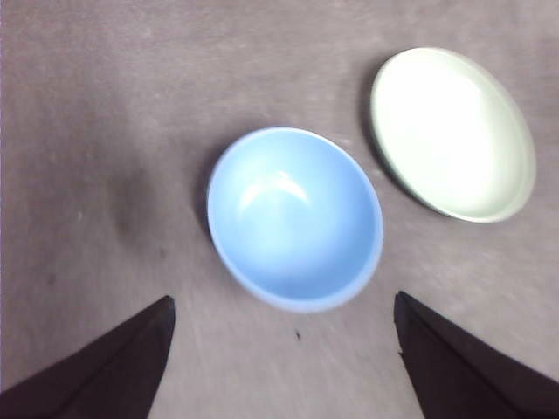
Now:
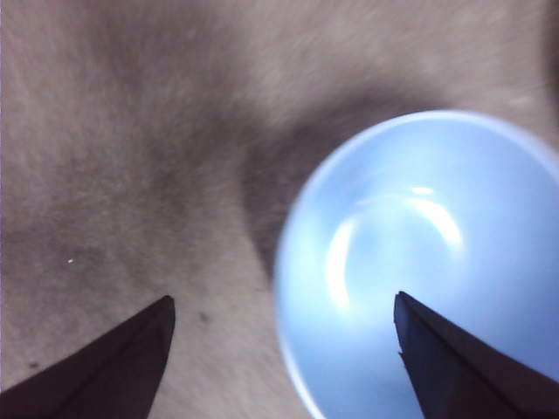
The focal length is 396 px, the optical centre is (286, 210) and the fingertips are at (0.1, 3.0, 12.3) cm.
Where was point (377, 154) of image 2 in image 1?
[257, 152]
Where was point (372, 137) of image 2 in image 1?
[252, 140]
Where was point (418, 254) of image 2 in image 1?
[287, 212]
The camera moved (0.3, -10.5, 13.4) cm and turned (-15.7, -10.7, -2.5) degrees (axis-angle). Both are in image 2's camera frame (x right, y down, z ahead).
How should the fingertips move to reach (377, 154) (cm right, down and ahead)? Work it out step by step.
Match in image 1: (257, 152)
Lens distortion: small
Without the rotation = (257, 152) rotated by (15.7, 10.7, 2.5) degrees = (338, 33)
Disparity in y = 33 - 154 = -121 px
Pixels from centre = 33 - 210 = -177 px
Depth = (focal length * move down - pixels from centre * move ahead) / disparity = (396 * (-10.5) - (-177) * 13.4) / (-121) = (-4158 - (-2371.8)) / (-121) = -1786.2 / (-121) = 14.8 cm
Right of the camera = (x - centre x) * depth / focal length = (377 - 286) * 14.8 / 396 = 3.4 cm
Down from the camera = (y - centre y) * depth / focal length = (154 - 210) * 14.8 / 396 = -2.1 cm
Offset = (right, down, depth) - fingertips = (3.4, -2.1, 14.8) - (0.1, 3.0, 12.3) = (3.3, -5.1, 2.5) cm
If I closed now, would that point be between the fingertips? no
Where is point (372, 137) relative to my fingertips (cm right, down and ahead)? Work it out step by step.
Match in image 1: (252, 140)
Lens distortion: small
Without the rotation = (252, 140) rotated by (15.7, 10.7, 2.5) degrees = (333, 19)
Disparity in y = 19 - 137 = -118 px
Pixels from centre = 19 - 210 = -191 px
Depth = (focal length * move down - pixels from centre * move ahead) / disparity = (396 * (-10.5) - (-191) * 13.4) / (-118) = (-4158 - (-2559.4)) / (-118) = -1598.6 / (-118) = 13.5 cm
Right of the camera = (x - centre x) * depth / focal length = (372 - 286) * 13.5 / 396 = 2.9 cm
Down from the camera = (y - centre y) * depth / focal length = (137 - 210) * 13.5 / 396 = -2.5 cm
Offset = (right, down, depth) - fingertips = (2.9, -2.5, 13.5) - (0.1, 3.0, 12.3) = (2.8, -5.5, 1.2) cm
If I closed now, would that point be between the fingertips? no
